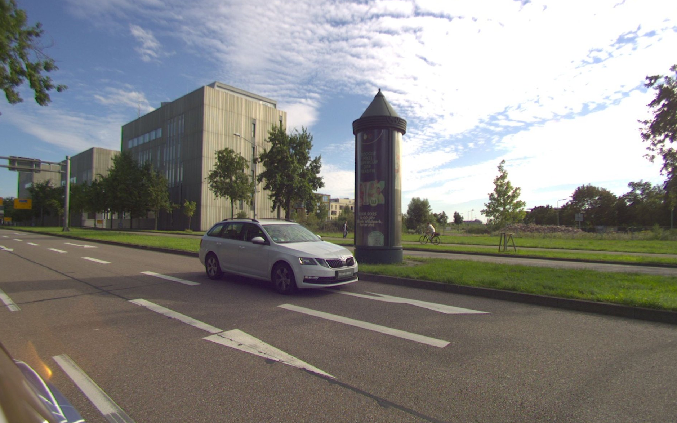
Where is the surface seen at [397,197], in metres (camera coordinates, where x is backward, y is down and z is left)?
(-10.90, -0.40, -1.80)

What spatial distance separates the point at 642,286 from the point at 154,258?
14.9m

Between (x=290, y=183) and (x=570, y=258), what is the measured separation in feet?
72.6

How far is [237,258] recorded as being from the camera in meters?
7.94

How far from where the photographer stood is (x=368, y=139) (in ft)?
35.5

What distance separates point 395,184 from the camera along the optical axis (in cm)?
1082

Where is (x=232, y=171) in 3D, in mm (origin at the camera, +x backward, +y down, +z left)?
(-39126, -4272, 11557)

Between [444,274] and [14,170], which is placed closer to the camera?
[444,274]

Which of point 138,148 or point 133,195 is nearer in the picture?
point 133,195

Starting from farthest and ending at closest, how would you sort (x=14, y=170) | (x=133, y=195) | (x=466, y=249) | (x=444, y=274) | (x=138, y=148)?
(x=138, y=148) → (x=133, y=195) → (x=14, y=170) → (x=466, y=249) → (x=444, y=274)

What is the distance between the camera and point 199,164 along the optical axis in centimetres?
5945

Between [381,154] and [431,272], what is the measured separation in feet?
13.1

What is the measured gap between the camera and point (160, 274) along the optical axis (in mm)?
9655

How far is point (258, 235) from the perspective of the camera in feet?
25.1

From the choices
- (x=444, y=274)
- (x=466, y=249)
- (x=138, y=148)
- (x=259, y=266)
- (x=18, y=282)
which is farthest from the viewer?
(x=138, y=148)

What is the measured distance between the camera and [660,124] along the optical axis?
1736 centimetres

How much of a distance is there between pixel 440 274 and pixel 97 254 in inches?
579

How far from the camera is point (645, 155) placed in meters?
18.2

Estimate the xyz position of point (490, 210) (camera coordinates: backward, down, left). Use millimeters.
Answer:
(-21515, -76, -9055)

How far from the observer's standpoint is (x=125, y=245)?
19150 mm

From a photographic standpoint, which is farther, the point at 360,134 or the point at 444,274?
the point at 360,134

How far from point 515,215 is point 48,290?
70.1ft

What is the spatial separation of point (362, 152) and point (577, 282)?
20.9 ft
